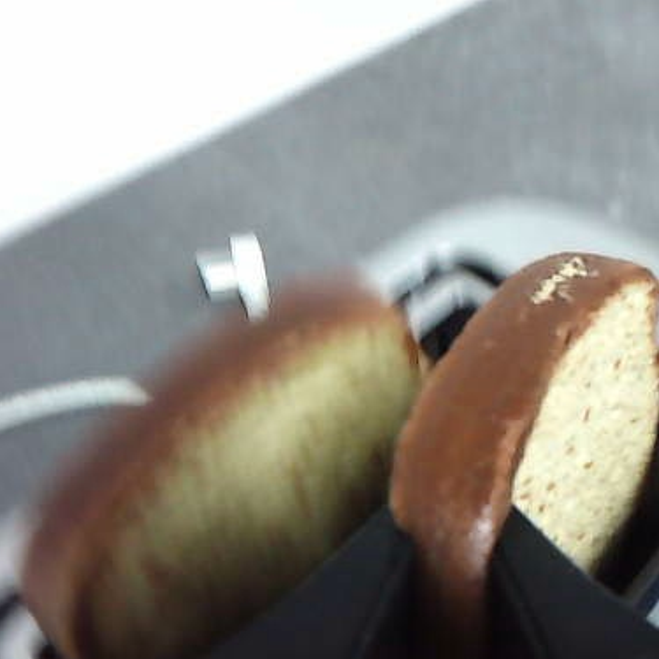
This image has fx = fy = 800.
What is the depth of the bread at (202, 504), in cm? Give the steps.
True size ≈ 10.1 cm
Endpoints: (53, 641), (403, 320)
Apparent size = √((403 - 53)² + (641 - 320)²) = 475 px
Distance from the camera = focal length × true size / apparent size = 800 × 10.1 / 475 = 17.0 cm
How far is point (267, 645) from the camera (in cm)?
8.2
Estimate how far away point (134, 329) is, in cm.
48.4
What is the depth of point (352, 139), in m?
0.607
